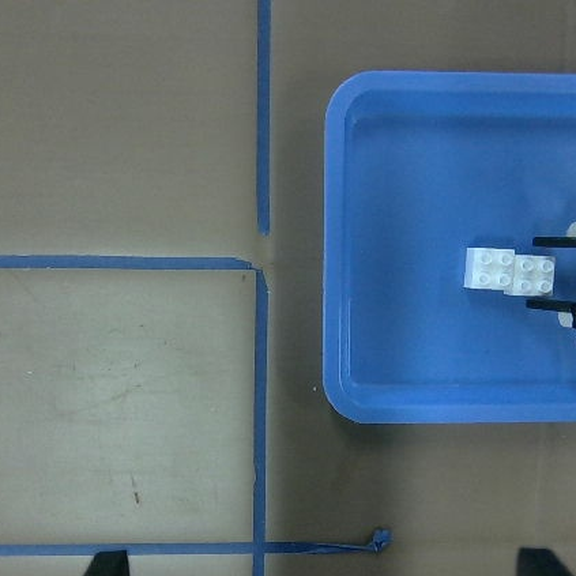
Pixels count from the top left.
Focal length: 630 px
Robot self-check: advance 24 centimetres in gripper direction; still short of the shallow blue plastic tray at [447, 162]? Yes or no? -> Yes.
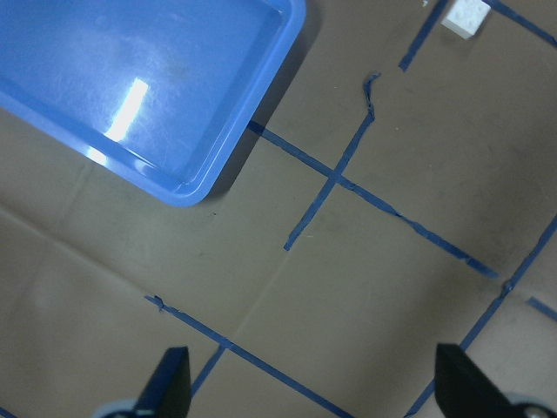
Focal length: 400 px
Robot self-check: advance 70 centimetres in gripper direction; still short of the shallow blue plastic tray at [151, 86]? Yes or no? -> No.
